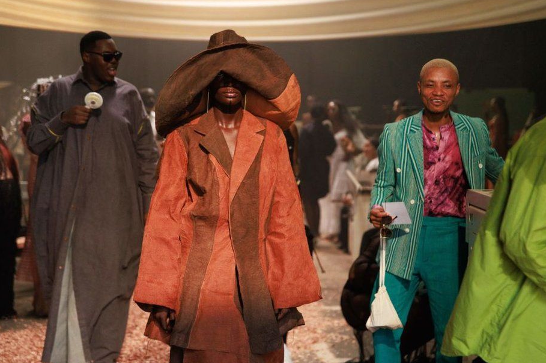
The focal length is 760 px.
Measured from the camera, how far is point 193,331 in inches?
128

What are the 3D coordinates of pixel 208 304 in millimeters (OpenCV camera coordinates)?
(-279, 529, 3261)

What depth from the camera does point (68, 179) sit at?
4878 millimetres

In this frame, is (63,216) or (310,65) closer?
(63,216)

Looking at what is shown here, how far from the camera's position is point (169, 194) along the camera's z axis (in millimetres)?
3322

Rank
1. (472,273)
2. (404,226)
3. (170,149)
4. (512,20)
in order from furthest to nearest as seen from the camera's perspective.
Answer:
(512,20) > (404,226) > (170,149) > (472,273)

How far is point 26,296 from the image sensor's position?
6967 millimetres

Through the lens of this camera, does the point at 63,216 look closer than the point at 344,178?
Yes

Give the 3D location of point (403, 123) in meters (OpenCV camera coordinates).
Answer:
(0.74, -0.33, 4.27)

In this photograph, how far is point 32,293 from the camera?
278 inches

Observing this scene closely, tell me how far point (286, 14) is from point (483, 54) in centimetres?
209

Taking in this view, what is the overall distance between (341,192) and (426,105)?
4.57m

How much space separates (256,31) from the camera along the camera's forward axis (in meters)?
8.00

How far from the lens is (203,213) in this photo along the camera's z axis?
328cm

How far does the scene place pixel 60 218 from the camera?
15.9 feet

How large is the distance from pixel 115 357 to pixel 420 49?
479cm

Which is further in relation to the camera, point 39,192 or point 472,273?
point 39,192

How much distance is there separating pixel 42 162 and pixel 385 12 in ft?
14.5

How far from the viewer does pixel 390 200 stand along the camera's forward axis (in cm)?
433

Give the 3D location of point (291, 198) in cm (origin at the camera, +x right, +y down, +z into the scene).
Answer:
(8, 8, 341)

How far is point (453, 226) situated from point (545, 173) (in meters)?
1.67

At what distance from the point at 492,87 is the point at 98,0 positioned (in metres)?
4.04

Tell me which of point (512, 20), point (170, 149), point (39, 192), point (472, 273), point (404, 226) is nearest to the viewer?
point (472, 273)
